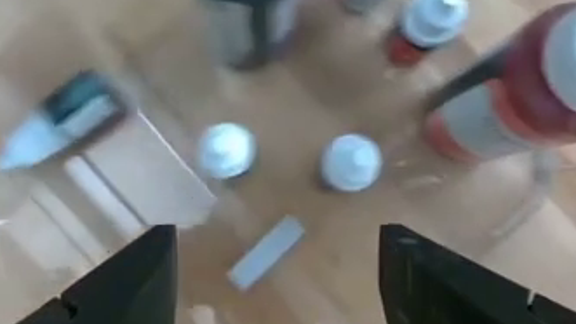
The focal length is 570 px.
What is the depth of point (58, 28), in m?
0.23
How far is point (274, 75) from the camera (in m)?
0.23
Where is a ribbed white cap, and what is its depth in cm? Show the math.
Location: (435, 11)
Edge pixels: (404, 30), (465, 0)
Apparent size = sqrt((465 - 404)^2 + (30 - 0)^2) = 68 px
True size ≈ 2.2 cm
Distance = focal length * true size / apparent size = 570 * 2.2 / 68 = 18.4 cm
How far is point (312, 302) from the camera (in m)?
0.22
